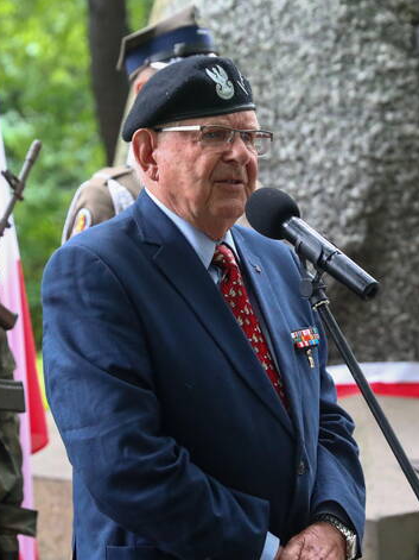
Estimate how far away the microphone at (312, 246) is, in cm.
221.3
